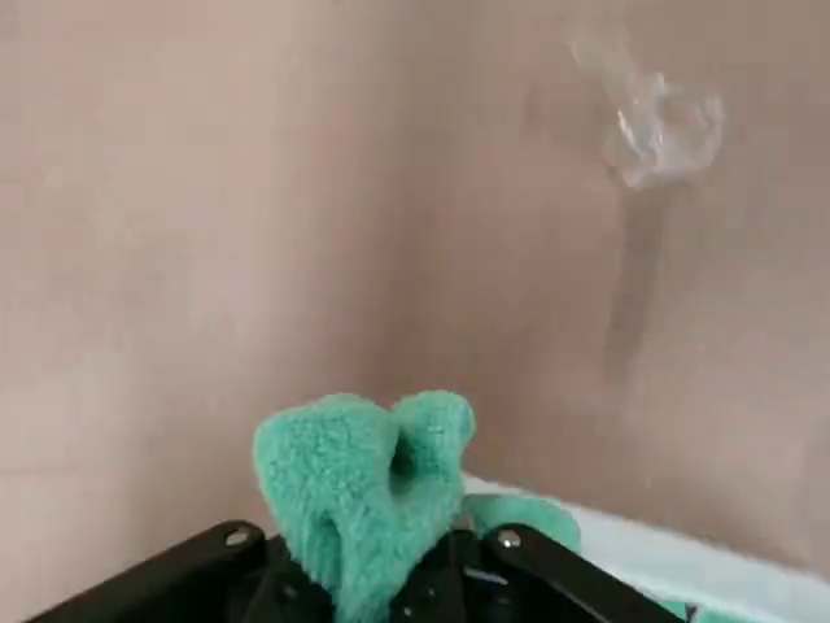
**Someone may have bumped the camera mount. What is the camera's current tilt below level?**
83 deg.

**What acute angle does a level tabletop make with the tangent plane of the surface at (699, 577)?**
82 deg.

